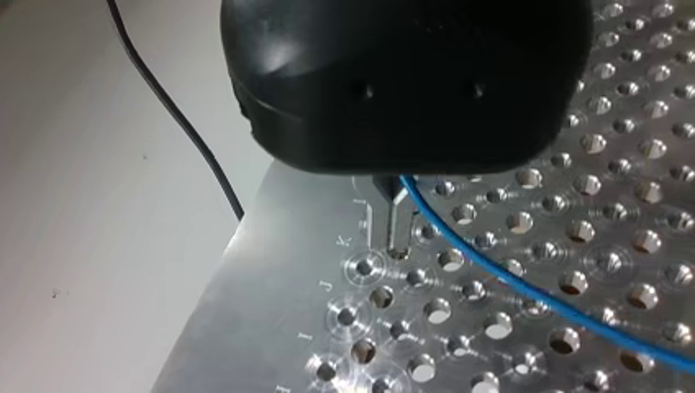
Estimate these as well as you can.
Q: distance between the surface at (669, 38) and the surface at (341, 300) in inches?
Roughly 6.9 inches
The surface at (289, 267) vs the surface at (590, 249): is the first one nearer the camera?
No
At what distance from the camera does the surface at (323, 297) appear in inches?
Roughly 7.3 inches
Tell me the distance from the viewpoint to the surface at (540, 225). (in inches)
Roughly 7.1 inches
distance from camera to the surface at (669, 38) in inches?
Roughly 8.3 inches
